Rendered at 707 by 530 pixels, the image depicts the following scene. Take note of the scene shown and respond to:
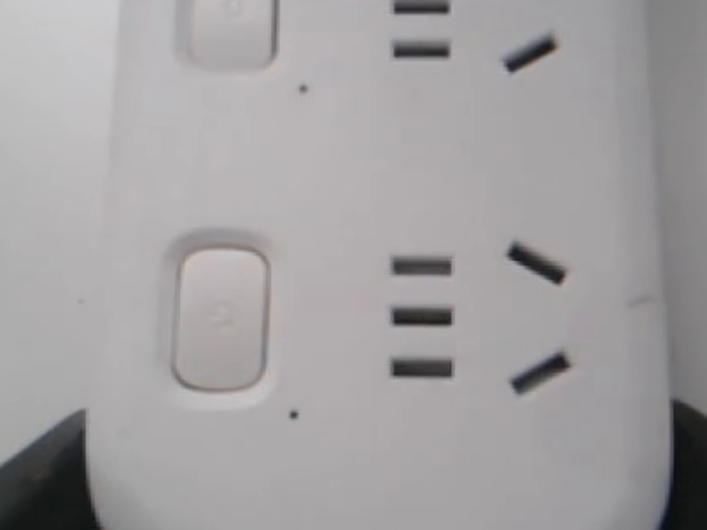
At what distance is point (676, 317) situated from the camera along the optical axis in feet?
0.455

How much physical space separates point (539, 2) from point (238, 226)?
0.167ft

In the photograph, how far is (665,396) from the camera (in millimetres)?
105

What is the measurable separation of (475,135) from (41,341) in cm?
7.6

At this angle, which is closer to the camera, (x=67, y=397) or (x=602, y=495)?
(x=602, y=495)

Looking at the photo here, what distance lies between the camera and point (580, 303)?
0.106 meters

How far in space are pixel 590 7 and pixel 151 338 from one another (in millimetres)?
73

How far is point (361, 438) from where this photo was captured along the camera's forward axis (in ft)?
0.333

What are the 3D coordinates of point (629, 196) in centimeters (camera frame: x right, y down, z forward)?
(3.5, -0.9, 11.0)

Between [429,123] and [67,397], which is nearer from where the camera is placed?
[429,123]

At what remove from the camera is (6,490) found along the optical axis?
3.79 inches

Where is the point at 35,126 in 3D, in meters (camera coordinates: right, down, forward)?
(-0.053, -0.023, 0.147)

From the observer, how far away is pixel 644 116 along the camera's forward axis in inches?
4.47

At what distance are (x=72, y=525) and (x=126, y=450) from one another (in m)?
0.011

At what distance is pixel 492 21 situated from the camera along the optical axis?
0.381 feet

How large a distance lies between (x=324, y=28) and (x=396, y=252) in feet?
0.108

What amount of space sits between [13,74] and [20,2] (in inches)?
0.52

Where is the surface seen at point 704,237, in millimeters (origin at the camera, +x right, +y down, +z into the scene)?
(58, -5, 142)

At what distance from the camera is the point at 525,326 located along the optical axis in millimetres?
105

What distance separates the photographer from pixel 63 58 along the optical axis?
14.9 centimetres

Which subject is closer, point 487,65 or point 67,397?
point 487,65
